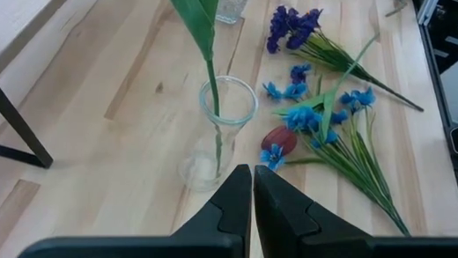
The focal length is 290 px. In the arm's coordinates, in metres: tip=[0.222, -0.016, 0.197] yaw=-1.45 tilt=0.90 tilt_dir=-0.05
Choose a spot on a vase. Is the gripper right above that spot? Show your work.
Vase: pixel (203, 172)
Where the gripper would land: (194, 249)
Gap right in the image ~ 0.005 m
Gap up in the image ~ 0.080 m
Image right, in the arm's axes = (cos(yaw), sin(yaw)) = (cos(-1.45), sin(-1.45)) = (0.121, -0.993)
Image up, in the arm's axes = (-sin(yaw), cos(yaw)) = (0.993, 0.121)
Move = gap right * image right + gap up * image up = 0.005 * (0.121, -0.993) + 0.080 * (0.993, 0.121) = (0.080, 0.005) m
Target = tip + move = (0.222, -0.016) + (0.080, 0.005) = (0.302, -0.011) m
Distance to move = sqrt(0.080**2 + 0.005**2) = 0.080 m
Lined up (within 0.02 m)? 0.080 >= 0.02, so no
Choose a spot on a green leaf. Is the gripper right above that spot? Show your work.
Green leaf: pixel (194, 23)
Where the gripper would land: (194, 249)
Gap right in the image ~ -0.028 m
Gap up in the image ~ 0.095 m
Image right, in the arm's axes = (cos(yaw), sin(yaw)) = (cos(-1.45), sin(-1.45)) = (0.121, -0.993)
Image up, in the arm's axes = (-sin(yaw), cos(yaw)) = (0.993, 0.121)
Move = gap right * image right + gap up * image up = -0.028 * (0.121, -0.993) + 0.095 * (0.993, 0.121) = (0.091, 0.039) m
Target = tip + move = (0.222, -0.016) + (0.091, 0.039) = (0.313, 0.023) m
Distance to move = sqrt(0.091**2 + 0.039**2) = 0.099 m
Lined up (within 0.02 m)? 0.099 >= 0.02, so no
